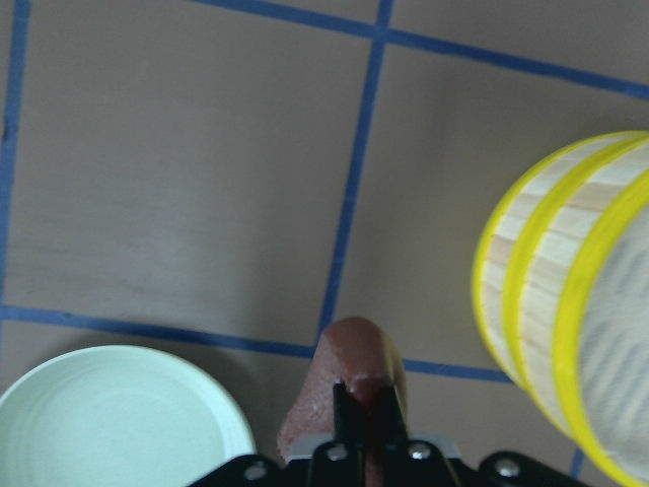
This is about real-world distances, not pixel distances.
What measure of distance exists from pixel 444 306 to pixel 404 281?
3.9cm

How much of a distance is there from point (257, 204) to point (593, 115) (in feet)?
0.86

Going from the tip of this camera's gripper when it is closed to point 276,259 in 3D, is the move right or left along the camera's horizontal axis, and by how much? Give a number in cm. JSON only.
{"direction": "left", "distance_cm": 5.1}

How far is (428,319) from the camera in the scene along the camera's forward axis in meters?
0.37

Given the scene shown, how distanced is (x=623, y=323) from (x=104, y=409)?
14.38 inches

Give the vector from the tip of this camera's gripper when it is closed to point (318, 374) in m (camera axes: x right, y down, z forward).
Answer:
(-0.016, -0.010, 0.013)

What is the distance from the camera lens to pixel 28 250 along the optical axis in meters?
0.34

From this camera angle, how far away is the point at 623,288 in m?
0.28

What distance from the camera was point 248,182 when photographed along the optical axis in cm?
34.0

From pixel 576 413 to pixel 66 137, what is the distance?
1.225 feet

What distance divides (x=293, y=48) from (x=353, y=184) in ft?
0.34

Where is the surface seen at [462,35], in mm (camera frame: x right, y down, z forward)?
(96, -149, 335)

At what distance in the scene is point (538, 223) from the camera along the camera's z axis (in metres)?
0.30

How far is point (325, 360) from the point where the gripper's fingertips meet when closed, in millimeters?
23

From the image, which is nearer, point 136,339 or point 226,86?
point 226,86

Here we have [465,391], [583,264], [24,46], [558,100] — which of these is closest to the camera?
[583,264]

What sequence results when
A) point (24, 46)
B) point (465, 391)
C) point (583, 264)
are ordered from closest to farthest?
point (583, 264)
point (24, 46)
point (465, 391)

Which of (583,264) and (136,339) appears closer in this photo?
(583,264)

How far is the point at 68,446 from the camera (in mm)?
358

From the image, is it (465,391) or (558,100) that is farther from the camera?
(465,391)

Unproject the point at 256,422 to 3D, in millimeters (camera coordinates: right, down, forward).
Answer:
(-58, 142, 370)

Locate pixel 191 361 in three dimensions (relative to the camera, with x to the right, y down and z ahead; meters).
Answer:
(-0.105, 0.091, 0.359)

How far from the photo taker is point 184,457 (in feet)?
1.21

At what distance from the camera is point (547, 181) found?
0.33m

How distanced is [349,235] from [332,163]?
0.06 metres

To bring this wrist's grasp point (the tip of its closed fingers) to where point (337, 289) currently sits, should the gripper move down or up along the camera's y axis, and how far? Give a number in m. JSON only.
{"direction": "up", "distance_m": 0.023}

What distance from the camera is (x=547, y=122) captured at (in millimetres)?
351
